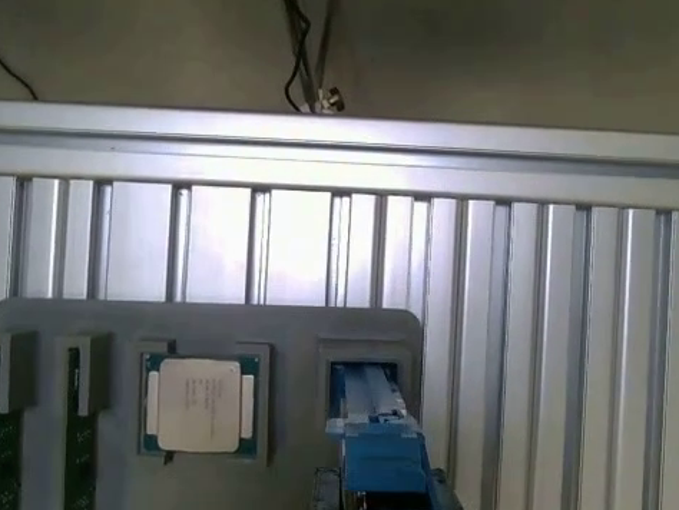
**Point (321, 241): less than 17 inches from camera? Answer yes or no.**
Yes

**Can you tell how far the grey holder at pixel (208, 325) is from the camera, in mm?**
266 millimetres

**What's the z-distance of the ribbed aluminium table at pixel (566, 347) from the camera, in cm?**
27.7 centimetres

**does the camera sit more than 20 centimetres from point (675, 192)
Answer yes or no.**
Yes

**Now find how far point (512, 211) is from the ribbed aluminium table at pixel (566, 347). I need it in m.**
0.072 metres

